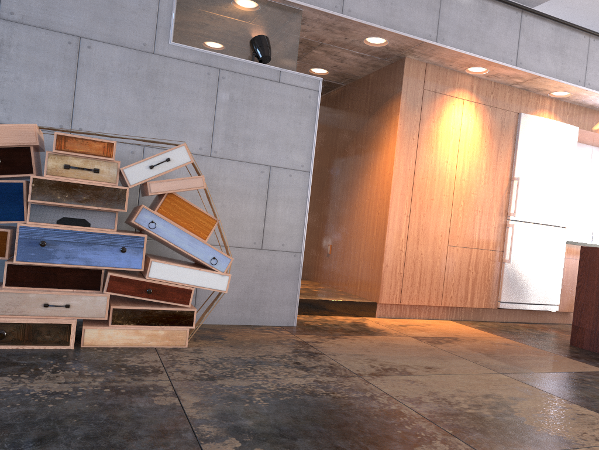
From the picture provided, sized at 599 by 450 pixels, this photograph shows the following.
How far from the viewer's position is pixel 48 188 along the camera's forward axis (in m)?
2.96

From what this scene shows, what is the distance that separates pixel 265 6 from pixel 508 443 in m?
3.72

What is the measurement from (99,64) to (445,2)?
317cm

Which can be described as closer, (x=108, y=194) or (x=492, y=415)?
(x=492, y=415)

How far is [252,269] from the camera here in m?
4.29

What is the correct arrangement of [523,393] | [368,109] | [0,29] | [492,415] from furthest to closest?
[368,109] → [0,29] → [523,393] → [492,415]

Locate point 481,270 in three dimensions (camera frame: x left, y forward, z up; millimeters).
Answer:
(-1824, 5900, -394)

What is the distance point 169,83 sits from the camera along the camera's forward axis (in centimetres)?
394

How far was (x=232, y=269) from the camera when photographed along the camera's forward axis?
422 centimetres

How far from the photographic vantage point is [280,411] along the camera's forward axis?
7.76ft

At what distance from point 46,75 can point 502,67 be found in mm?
4215

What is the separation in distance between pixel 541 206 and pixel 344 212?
233 centimetres

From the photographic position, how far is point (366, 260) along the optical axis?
18.6ft

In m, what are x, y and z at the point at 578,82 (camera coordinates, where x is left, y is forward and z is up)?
(-2.82, 5.68, 1.68)

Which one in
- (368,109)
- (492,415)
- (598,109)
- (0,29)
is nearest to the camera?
(492,415)

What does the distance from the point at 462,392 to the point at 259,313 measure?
1.91 metres

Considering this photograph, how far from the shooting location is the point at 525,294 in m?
6.10

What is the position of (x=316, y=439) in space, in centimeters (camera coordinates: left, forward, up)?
(2, 210, -82)

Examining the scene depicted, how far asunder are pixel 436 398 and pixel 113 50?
324 cm

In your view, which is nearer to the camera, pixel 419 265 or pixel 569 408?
pixel 569 408

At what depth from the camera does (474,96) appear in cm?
573

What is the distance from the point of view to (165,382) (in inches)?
102

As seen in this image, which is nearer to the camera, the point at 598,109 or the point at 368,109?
the point at 368,109
